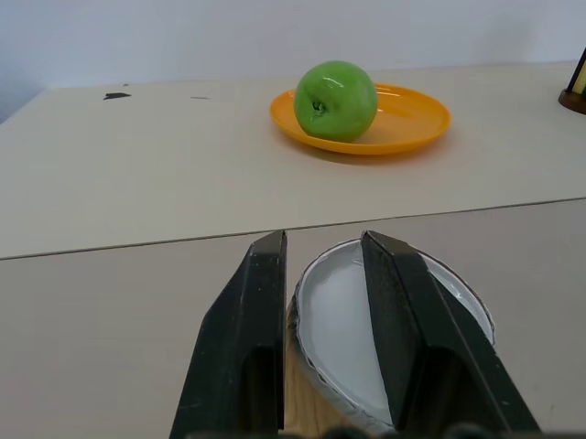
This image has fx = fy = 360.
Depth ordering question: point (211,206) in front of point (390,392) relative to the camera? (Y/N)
N.
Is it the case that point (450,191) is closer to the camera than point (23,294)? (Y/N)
N.
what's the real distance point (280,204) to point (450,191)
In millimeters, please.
143 mm.
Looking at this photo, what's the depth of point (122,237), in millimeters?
254 mm.
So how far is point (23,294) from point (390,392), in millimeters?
228 mm.
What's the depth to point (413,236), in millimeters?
253 mm.
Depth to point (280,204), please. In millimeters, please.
286 mm.
